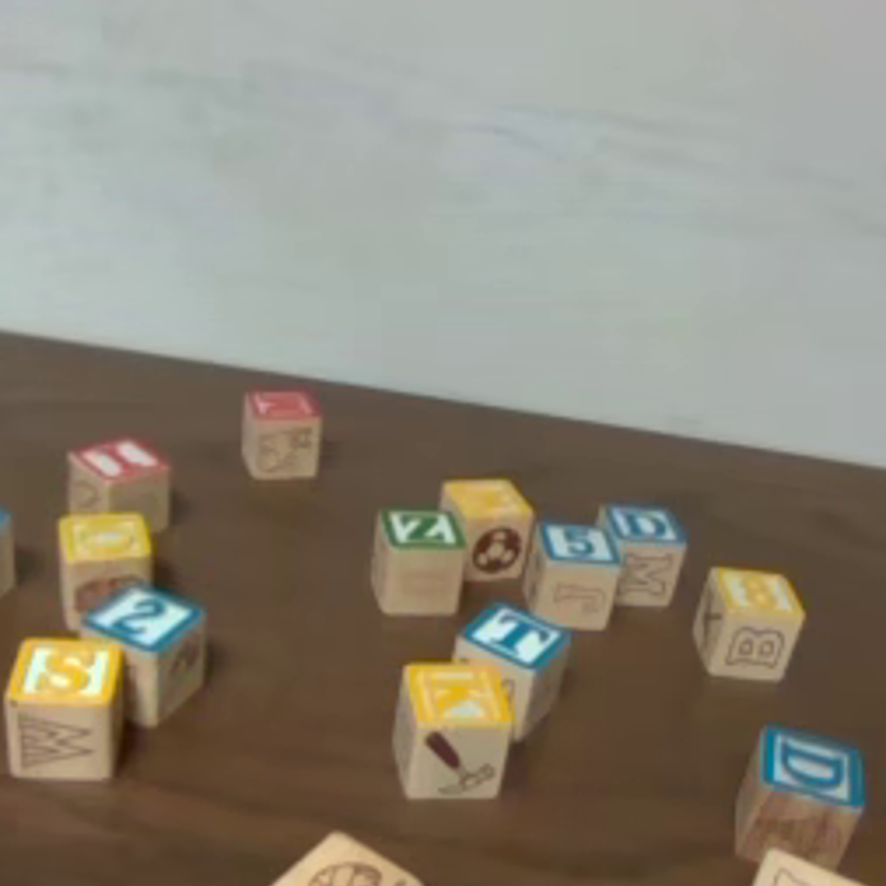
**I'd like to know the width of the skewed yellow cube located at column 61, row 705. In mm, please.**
approx. 30 millimetres

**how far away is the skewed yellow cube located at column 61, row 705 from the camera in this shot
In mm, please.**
approx. 322 millimetres

